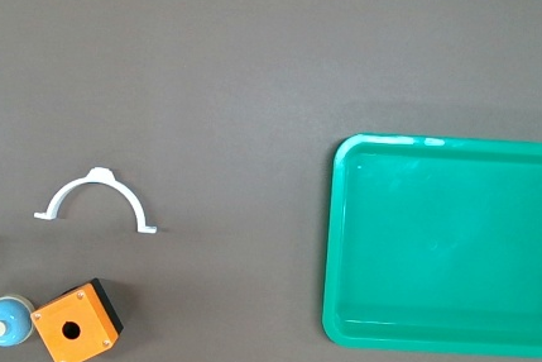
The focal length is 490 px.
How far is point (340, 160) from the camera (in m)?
0.585
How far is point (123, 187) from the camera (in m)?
0.601
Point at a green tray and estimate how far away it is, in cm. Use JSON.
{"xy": [463, 241], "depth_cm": 61.8}
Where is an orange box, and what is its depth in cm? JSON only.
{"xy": [78, 325], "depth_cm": 56.7}
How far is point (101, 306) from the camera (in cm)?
58.7
